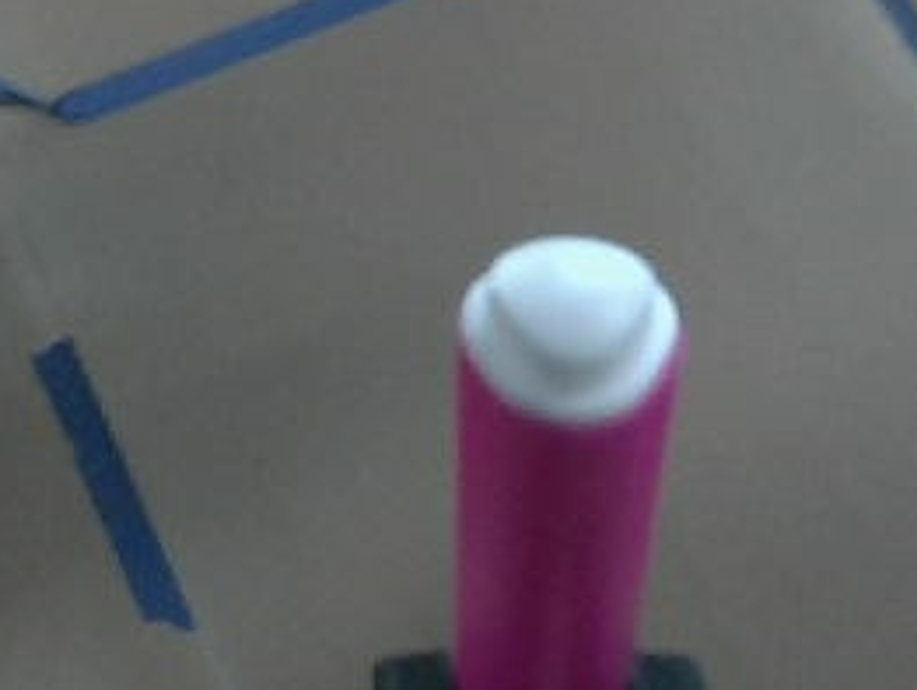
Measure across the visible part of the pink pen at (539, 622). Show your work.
Physical size ≈ 1.5 cm
Edge pixels: (453, 622), (638, 624)
Apparent size = √((638 - 453)² + (624 - 622)²) = 185 px
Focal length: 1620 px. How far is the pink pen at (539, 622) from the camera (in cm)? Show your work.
Depth = focal length · physical size / apparent size = 1620 · 1.5 / 185 = 13.1 cm
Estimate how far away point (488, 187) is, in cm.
40.7
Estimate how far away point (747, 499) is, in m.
0.379
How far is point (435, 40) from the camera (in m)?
0.422
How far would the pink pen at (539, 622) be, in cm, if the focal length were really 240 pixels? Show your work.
Depth = focal length · physical size / apparent size = 240 · 1.5 / 185 = 1.9 cm
